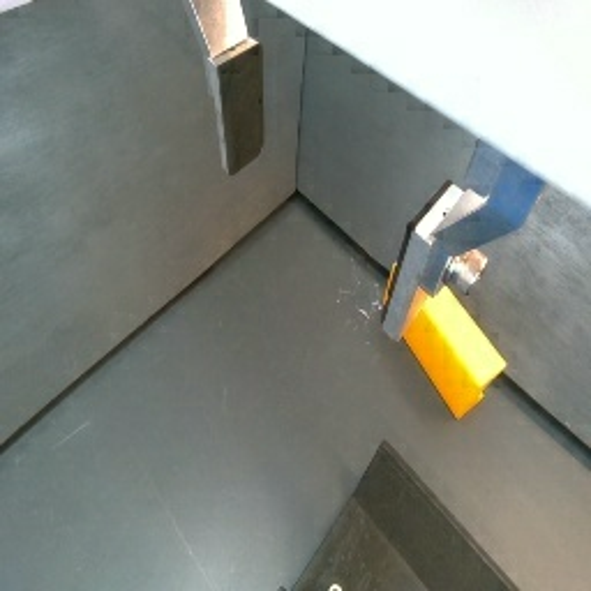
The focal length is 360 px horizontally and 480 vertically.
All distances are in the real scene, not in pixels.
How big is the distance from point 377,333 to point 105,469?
24.3 centimetres

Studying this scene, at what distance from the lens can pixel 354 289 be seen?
1.171ft

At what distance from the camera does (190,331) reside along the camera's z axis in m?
0.335

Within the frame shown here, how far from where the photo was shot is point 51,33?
0.936 ft

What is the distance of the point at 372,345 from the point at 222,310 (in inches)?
5.60

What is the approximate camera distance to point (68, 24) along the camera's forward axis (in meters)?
0.291

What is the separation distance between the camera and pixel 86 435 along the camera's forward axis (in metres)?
0.289

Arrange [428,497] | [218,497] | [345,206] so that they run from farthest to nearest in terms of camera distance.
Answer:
[345,206]
[218,497]
[428,497]

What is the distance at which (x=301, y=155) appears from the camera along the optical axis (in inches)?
16.04

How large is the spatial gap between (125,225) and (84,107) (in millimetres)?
78

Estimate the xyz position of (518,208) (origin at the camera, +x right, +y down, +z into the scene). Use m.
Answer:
(0.057, -0.017, 0.089)

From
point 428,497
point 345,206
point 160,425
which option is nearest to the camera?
point 428,497

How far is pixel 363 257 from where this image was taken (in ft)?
1.231

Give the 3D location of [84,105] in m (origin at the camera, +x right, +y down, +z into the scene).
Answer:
(-0.170, -0.121, 0.298)

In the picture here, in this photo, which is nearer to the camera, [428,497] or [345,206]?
[428,497]

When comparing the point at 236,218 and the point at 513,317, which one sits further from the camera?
the point at 236,218

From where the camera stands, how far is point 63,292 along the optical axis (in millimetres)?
295

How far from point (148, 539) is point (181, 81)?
0.293 meters

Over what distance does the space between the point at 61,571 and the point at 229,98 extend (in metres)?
0.260

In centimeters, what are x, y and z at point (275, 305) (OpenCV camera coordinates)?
(-1.2, 0.6, 34.8)

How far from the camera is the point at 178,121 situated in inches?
13.32

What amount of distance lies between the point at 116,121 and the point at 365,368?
0.888 feet

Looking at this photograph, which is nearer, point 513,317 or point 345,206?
point 513,317
